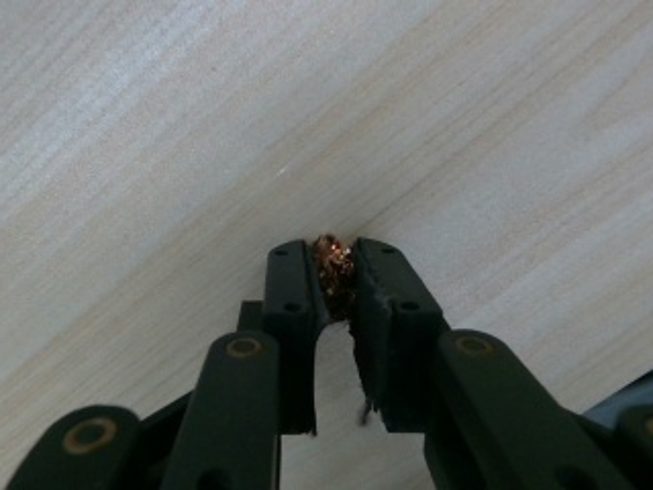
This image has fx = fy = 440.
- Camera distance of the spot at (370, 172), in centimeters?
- Around 10 centimeters
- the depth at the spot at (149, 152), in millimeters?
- Around 97 millimeters
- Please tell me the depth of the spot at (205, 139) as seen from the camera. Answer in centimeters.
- Around 10 centimeters
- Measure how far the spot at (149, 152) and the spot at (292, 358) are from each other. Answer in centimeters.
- Around 6 centimeters
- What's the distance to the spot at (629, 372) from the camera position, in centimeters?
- Around 12 centimeters
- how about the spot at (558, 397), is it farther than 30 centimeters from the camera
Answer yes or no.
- No
